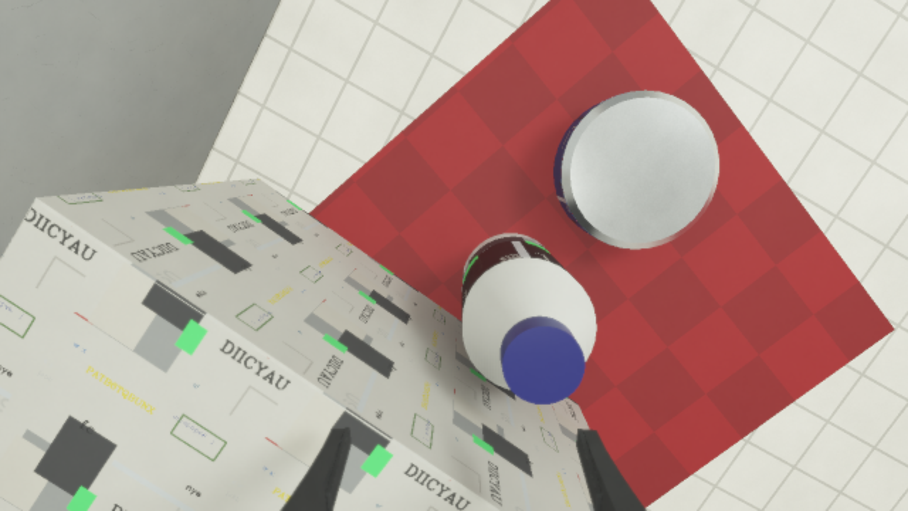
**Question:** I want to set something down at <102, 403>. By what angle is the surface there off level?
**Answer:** 0°

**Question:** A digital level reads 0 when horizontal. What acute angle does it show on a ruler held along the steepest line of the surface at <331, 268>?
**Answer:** 90°

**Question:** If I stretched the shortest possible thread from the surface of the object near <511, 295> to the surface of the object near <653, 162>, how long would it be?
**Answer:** 2.3 cm

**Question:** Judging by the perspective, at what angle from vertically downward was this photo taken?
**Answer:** 10°

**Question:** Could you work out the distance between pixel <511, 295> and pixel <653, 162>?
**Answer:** 12.5 cm

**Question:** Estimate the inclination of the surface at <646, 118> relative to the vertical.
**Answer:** 90°

